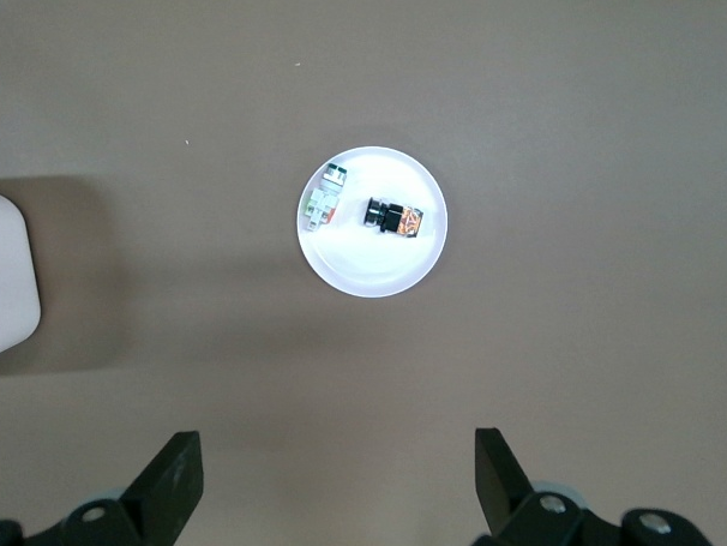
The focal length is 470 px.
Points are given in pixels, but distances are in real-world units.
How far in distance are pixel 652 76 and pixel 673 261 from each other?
0.231 meters

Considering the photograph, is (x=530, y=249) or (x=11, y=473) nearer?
(x=530, y=249)

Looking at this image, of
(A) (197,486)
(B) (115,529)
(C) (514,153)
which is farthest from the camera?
(C) (514,153)

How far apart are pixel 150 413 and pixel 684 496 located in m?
0.745

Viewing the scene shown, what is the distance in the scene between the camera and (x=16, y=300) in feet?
1.828

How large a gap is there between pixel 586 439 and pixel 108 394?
65.4 centimetres

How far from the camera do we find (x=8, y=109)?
581mm

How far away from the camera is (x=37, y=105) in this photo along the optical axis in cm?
57.8

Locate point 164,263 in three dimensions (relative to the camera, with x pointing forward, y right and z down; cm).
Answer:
(60.5, -25.8, -1.3)

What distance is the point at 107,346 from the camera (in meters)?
0.624

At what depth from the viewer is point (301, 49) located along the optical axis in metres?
0.559

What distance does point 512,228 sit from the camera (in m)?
0.585

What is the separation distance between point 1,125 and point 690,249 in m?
0.887

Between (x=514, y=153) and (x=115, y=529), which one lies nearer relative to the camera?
(x=115, y=529)

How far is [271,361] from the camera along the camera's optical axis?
62.1cm

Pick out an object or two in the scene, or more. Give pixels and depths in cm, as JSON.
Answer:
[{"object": "orange switch", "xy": [391, 217], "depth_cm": 55.9}, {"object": "white box", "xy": [4, 268], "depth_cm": 53.9}, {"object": "pink plate", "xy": [371, 280], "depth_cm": 59.6}]

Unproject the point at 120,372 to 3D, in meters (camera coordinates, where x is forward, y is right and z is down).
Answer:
(0.629, -0.329, 0.135)

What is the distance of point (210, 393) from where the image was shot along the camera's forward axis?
2.067ft
